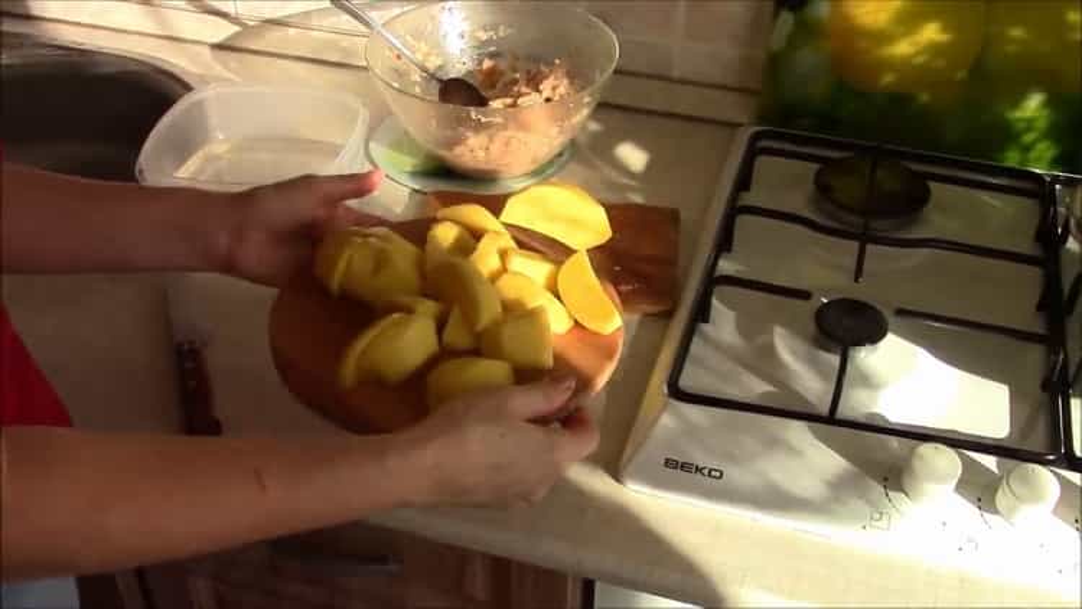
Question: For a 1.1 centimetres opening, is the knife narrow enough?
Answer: no

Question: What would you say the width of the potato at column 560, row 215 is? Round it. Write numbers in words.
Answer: four centimetres

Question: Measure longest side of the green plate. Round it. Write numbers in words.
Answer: sixteen centimetres

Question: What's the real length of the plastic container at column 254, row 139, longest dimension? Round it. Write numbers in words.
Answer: twenty centimetres

